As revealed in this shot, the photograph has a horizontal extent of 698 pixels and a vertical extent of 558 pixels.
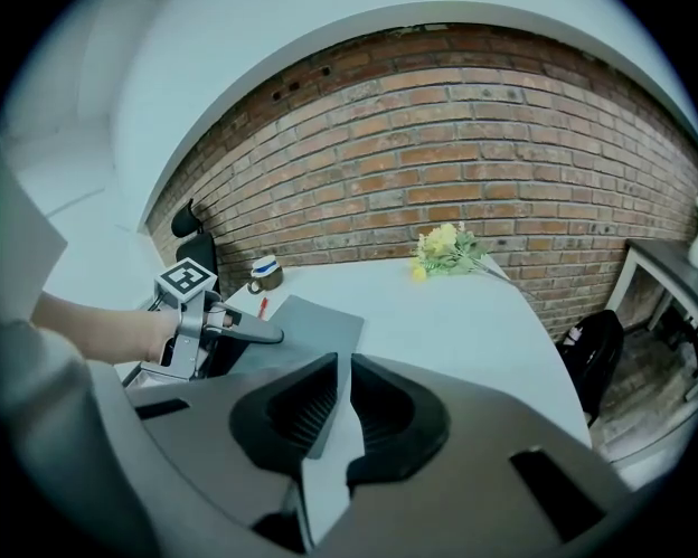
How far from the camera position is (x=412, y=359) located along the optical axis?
8.58 inches

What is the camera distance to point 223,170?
598mm

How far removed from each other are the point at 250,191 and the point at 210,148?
13.77 inches

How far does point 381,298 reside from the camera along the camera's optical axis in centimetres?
35.2

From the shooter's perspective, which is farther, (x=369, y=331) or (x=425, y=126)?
(x=425, y=126)

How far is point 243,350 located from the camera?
20.3 cm

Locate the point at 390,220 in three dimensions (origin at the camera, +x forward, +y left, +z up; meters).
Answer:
(0.533, -0.139, 0.192)

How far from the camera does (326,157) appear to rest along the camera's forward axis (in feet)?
1.562

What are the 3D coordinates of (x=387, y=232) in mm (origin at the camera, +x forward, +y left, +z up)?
(556, -131, 160)

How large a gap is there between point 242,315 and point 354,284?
27.2 cm

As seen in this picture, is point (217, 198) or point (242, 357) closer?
point (242, 357)

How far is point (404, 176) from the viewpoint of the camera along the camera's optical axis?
0.445m

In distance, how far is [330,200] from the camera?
0.555 m

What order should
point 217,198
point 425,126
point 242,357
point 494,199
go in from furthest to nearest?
point 217,198, point 494,199, point 425,126, point 242,357

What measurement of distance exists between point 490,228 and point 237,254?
3.827 feet

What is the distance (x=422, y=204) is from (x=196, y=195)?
1185 millimetres

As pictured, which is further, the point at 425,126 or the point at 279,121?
the point at 279,121

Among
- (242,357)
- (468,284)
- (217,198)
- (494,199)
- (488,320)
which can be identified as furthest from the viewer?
(217,198)

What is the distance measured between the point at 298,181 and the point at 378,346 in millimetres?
591

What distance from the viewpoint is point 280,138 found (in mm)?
470

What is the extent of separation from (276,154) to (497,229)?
80.6 cm

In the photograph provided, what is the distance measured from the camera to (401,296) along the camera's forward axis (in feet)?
1.111

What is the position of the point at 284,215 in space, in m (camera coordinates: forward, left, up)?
(0.639, 0.262, 0.259)
